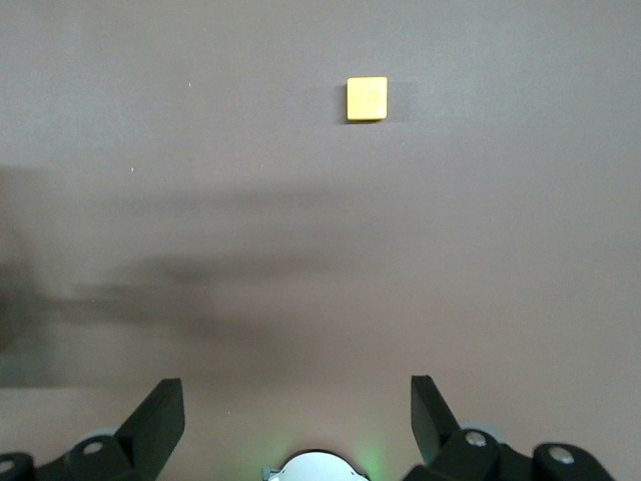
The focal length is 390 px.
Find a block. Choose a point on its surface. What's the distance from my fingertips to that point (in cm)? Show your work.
Where the fingertips would meet: pixel (297, 383), depth ≈ 16.4 cm
Block: pixel (367, 99), depth ≈ 48.9 cm
Forward = object depth - fingertip depth = 48.9 - 16.4 = 32.5 cm
Right of the fingertips ≈ 6.6 cm
Down from the fingertips ≈ -24.0 cm
Total distance = sqrt(forward^2 + right^2 + down^2) = sqrt(32.5^2 + 6.6^2 + (-24.0)^2) = 40.9 cm
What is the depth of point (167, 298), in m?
0.635
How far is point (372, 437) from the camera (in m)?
0.678
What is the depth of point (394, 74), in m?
0.523
